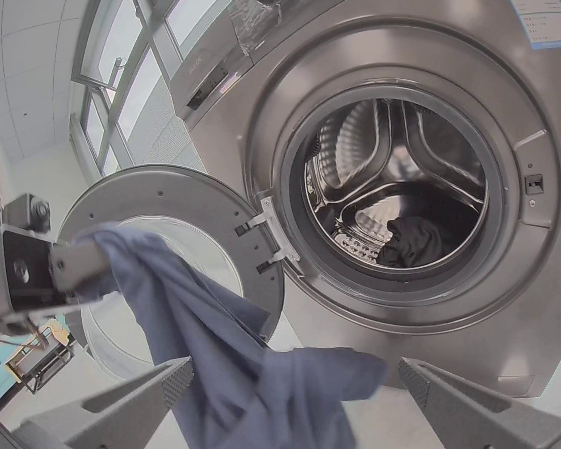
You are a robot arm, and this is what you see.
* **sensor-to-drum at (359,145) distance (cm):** 53.2
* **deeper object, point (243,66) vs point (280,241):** point (280,241)
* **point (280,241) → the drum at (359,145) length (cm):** 32.9
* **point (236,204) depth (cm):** 36.3
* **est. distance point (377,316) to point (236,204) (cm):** 31.9
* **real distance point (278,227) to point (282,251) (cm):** 4.4
